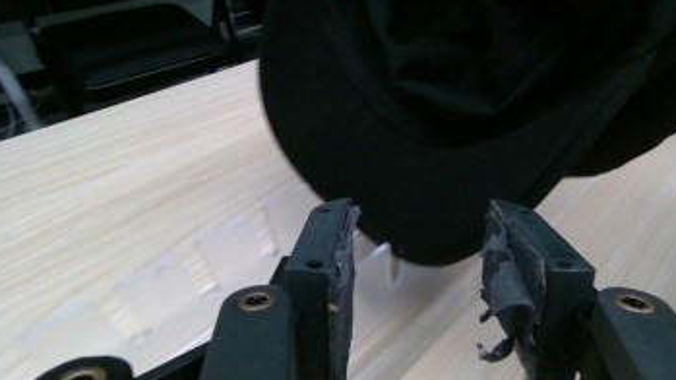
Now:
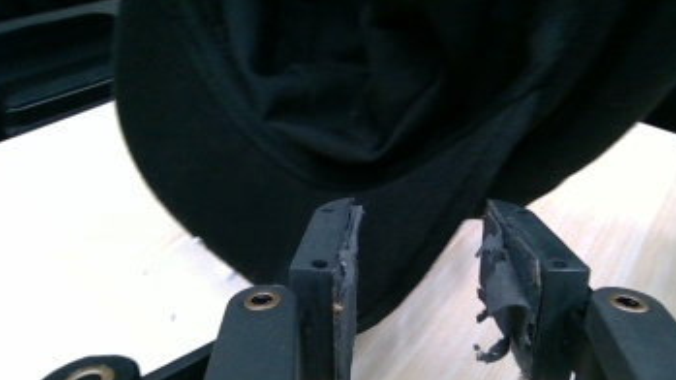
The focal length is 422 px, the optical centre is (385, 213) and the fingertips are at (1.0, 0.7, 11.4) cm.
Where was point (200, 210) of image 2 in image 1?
[316, 161]
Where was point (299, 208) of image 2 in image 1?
[407, 163]
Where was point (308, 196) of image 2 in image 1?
[416, 153]
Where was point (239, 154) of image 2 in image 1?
[356, 114]
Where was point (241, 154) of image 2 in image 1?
[357, 114]
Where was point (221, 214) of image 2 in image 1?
[334, 165]
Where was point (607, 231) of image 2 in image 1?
[663, 216]
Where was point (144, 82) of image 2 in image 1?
[286, 47]
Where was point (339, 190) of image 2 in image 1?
[448, 148]
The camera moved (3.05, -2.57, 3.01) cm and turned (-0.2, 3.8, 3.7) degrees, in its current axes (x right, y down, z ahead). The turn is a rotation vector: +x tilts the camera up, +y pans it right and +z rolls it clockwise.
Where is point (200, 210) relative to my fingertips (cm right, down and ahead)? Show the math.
Match in image 1: (316, 161)
Lens distortion: small
Corrected for the turn = (316, 161) rotated by (0.2, -3.8, -3.7) degrees = (284, 164)
Shift in x = 284 - 200 = 84 px
Pixels from centre = 284 - 385 = -101 px
Depth = (focal length × move right - pixels from centre × move ahead) / shift = (422 × 3.05 - (-101) × 3.01) / 84 = (1287.1 - (-304.01)) / 84 = 1591.11 / 84 = 18.9 cm
Right of the camera = (x - centre x) × depth / focal length = (200 - 385) × 18.9 / 422 = -8.3 cm
Down from the camera = (y - centre y) × depth / focal length = (210 - 213) × 18.9 / 422 = -0.1 cm
From the fingertips = (right, down, depth) - fingertips = (-8.3, -0.1, 18.9) - (1.0, 0.7, 11.4) = (-9.3, -0.8, 7.5) cm
Between the fingers? no
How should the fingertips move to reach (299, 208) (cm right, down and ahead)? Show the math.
Match in image 1: (407, 163)
Lens distortion: small
Corrected for the turn = (407, 163) rotated by (0.2, -3.8, -3.7) degrees = (376, 161)
Shift in x = 376 - 299 = 77 px
Pixels from centre = 376 - 385 = -9 px
Depth = (focal length × move right - pixels from centre × move ahead) / shift = (422 × 3.05 - (-9) × 3.01) / 77 = (1287.1 - (-27.09)) / 77 = 1314.19 / 77 = 17.1 cm
Right of the camera = (x - centre x) × depth / focal length = (299 - 385) × 17.1 / 422 = -3.5 cm
Down from the camera = (y - centre y) × depth / focal length = (208 - 213) × 17.1 / 422 = -0.2 cm
From the fingertips = (right, down, depth) - fingertips = (-3.5, -0.2, 17.1) - (1.0, 0.7, 11.4) = (-4.5, -0.9, 5.7) cm
Between the fingers? no
